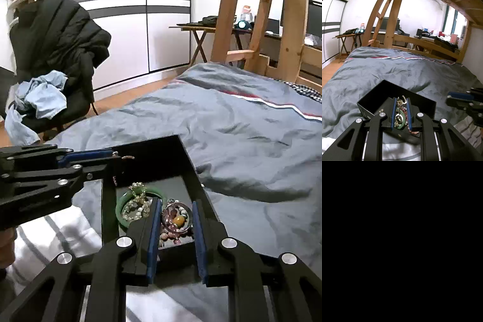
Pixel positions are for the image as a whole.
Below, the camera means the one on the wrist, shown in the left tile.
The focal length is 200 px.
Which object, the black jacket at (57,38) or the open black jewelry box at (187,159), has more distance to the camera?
The black jacket.
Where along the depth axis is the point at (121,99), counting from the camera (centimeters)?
193.5 centimeters.
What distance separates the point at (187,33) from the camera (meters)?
2.238 meters.
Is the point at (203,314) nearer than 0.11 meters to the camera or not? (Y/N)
N.
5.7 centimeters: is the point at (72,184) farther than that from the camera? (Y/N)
Y.
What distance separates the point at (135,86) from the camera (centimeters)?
216.8 centimeters.
